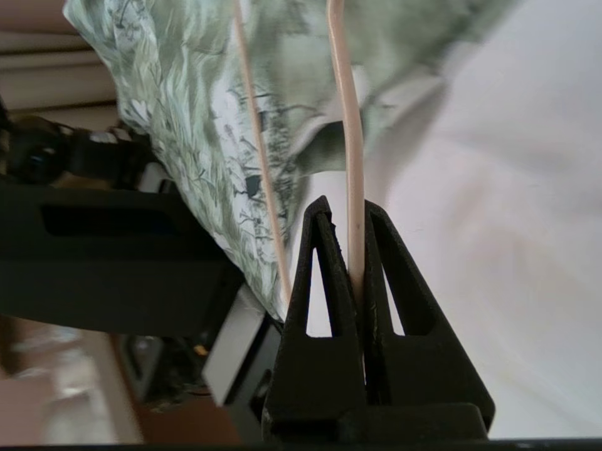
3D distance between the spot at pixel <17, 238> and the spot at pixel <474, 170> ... 39.8 cm
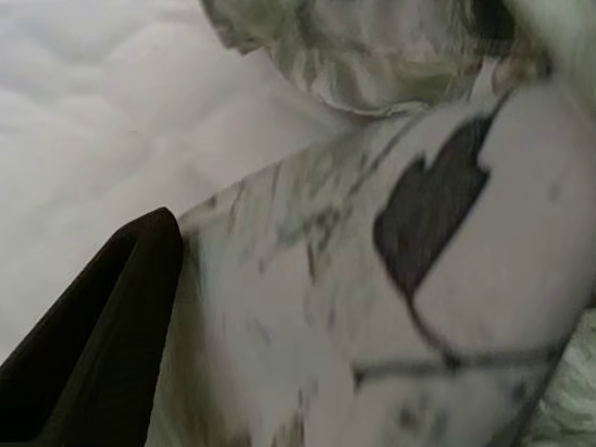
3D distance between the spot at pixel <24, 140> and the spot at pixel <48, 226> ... 5.4 cm
